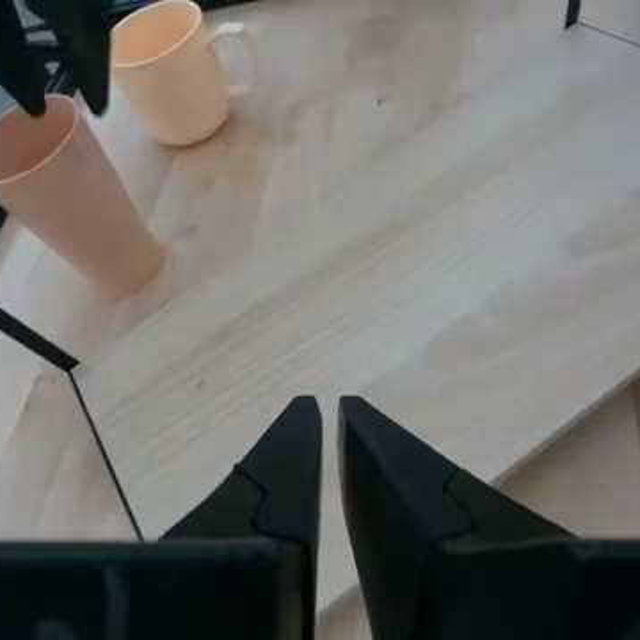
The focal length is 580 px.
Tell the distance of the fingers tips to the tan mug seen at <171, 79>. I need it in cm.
40.4 centimetres

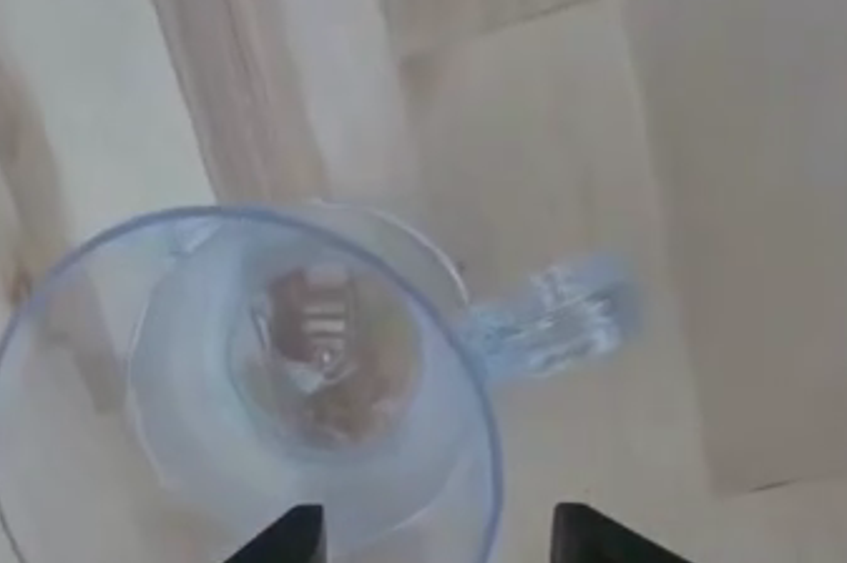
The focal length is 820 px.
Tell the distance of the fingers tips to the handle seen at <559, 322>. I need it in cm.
9.1 centimetres

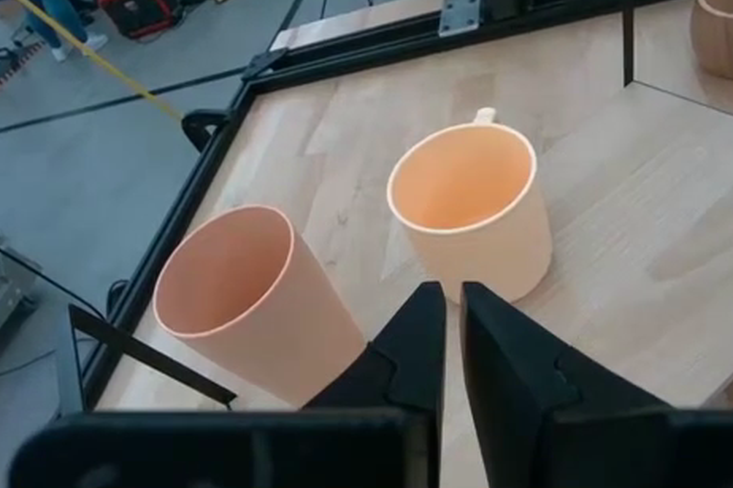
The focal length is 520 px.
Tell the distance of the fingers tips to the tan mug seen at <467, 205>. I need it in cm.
23.7 centimetres

